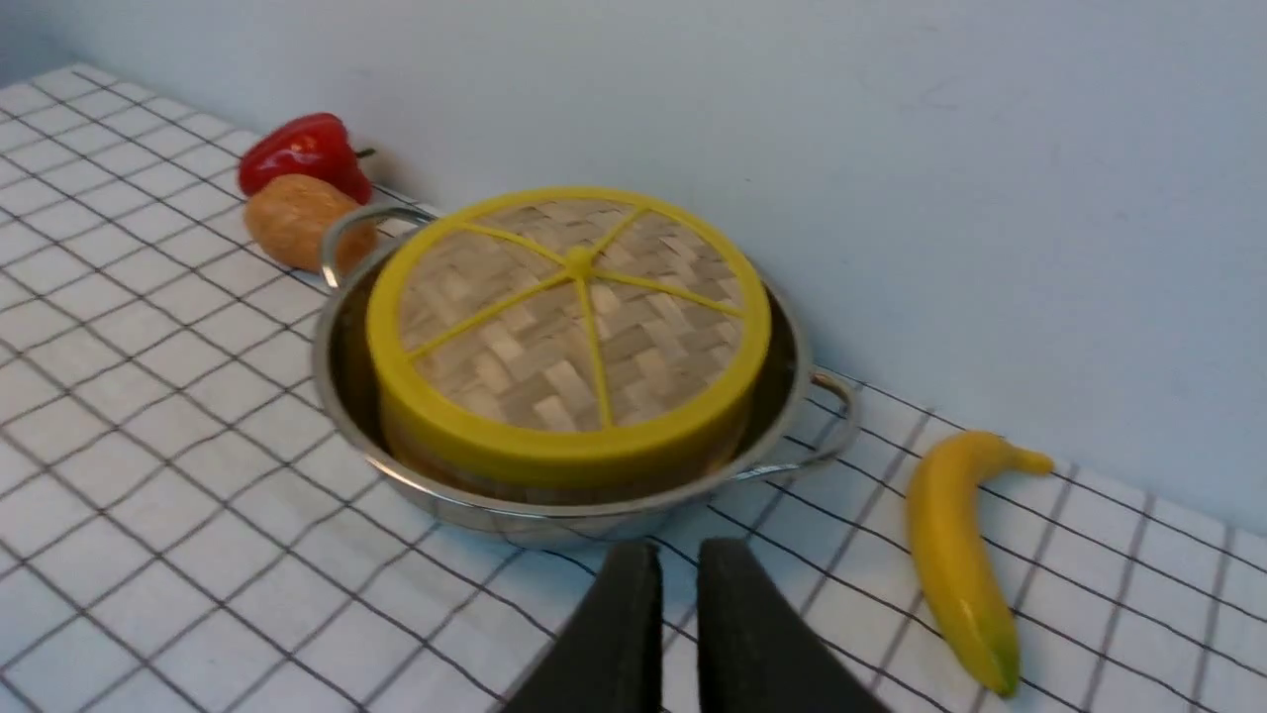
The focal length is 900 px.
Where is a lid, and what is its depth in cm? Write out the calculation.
Location: (569, 308)
Opposite edges: (369, 323), (769, 323)
Span in the image = 769 − 369 = 400 px
True span ≈ 21.4 cm
Distance = focal length × true span / span in the image = 900 × 21.4 / 400 = 48.1 cm
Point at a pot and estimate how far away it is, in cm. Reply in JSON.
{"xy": [526, 523], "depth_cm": 42.9}
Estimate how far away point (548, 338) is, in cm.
46.1
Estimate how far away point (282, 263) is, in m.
0.65
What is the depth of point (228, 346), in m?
0.58
